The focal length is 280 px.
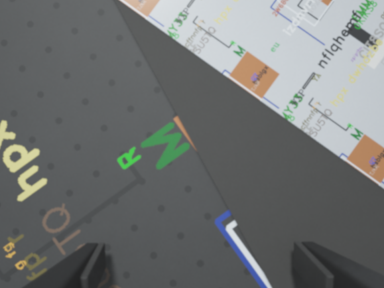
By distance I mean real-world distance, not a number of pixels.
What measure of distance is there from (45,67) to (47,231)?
2.65 inches

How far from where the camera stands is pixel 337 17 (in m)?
0.119

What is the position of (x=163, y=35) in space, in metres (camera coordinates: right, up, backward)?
(-0.012, 0.044, -0.115)

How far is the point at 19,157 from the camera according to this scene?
11.0cm

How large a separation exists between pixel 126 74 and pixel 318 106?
0.079 m

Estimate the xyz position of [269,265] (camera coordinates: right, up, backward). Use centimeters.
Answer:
(3.0, -4.8, -11.4)

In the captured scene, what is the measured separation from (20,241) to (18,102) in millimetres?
57

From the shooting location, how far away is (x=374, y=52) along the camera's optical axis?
0.120m

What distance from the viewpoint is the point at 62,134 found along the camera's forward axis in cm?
11.1

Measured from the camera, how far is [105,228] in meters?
0.111

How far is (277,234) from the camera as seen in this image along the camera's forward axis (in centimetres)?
11.5

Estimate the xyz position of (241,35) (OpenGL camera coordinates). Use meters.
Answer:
(0.020, 0.044, -0.117)

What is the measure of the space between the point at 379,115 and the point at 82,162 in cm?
12.1

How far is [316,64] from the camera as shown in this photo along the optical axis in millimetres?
118

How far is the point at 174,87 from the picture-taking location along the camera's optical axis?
4.50 inches

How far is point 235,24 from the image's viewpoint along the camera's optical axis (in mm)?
117

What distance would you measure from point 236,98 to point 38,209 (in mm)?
92

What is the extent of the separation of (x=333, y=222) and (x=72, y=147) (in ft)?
0.356
